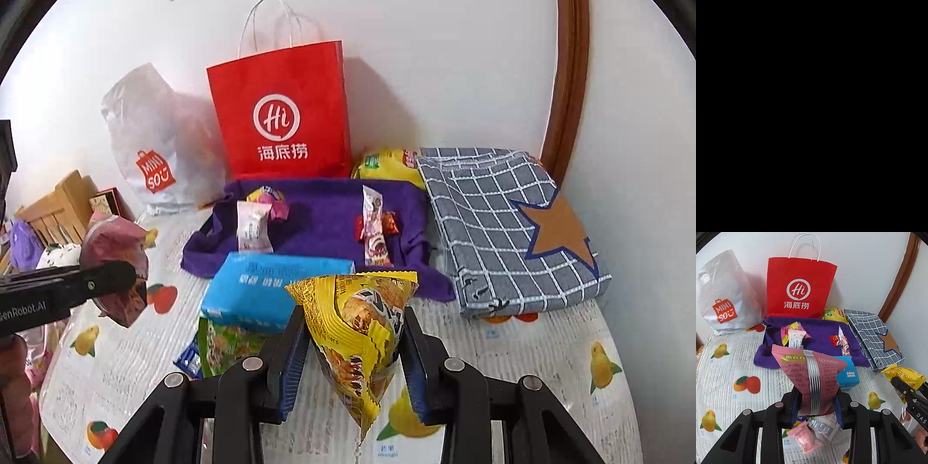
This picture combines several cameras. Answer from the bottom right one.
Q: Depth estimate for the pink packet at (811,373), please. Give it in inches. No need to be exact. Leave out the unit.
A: 3
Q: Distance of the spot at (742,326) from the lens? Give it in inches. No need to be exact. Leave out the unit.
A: 14
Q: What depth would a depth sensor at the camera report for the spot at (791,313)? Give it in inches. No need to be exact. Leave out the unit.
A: 16
